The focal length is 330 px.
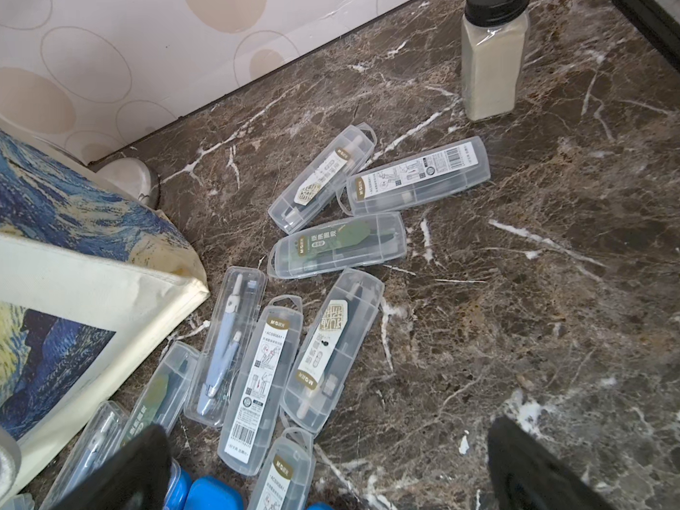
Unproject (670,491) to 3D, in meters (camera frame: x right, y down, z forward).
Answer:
(0.192, 0.128, 0.199)

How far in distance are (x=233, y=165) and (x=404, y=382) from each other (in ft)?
1.030

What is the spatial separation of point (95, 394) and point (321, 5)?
511 mm

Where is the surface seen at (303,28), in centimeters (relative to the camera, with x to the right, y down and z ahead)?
(-5.2, -29.6, 45.4)

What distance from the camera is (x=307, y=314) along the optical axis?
31.0 cm

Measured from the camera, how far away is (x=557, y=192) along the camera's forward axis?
0.277m

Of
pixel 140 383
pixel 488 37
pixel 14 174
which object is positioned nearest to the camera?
pixel 14 174

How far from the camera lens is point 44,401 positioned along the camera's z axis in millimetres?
281

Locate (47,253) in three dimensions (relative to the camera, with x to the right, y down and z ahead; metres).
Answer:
(-0.200, -0.001, 0.214)

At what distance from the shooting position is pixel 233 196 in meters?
0.394

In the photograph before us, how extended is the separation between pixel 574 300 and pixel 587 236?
0.160 ft

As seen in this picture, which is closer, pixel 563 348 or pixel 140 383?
pixel 563 348

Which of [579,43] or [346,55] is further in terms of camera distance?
[346,55]

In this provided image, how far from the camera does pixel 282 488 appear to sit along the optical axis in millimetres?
239

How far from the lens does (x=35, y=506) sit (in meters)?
0.325

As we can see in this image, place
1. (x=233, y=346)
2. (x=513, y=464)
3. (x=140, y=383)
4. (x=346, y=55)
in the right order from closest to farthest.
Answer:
(x=513, y=464), (x=233, y=346), (x=140, y=383), (x=346, y=55)

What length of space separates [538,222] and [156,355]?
392mm

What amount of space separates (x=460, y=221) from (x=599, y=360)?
0.134 m

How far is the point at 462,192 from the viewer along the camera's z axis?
30.3 cm

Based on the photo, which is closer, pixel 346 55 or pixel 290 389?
pixel 290 389

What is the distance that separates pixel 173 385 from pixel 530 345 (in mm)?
312

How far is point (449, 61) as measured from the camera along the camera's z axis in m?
0.361

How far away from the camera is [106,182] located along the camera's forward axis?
293 mm
